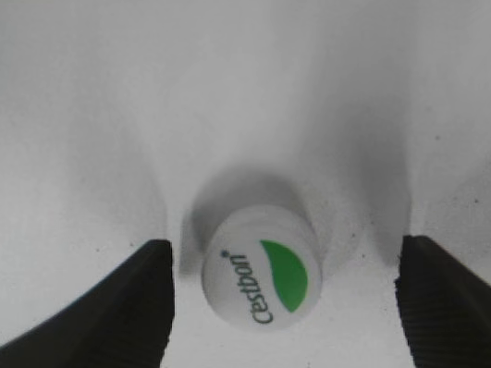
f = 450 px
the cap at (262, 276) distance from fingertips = 1.3 cm
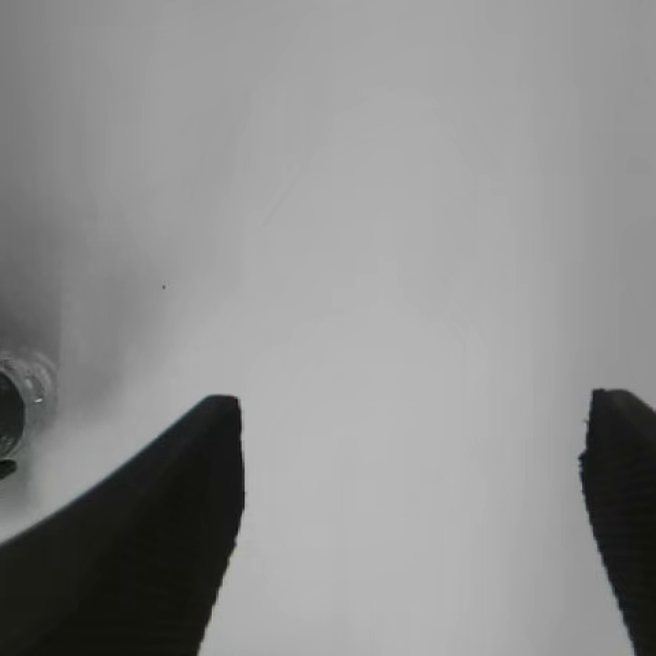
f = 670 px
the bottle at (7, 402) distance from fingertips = 32.5 cm
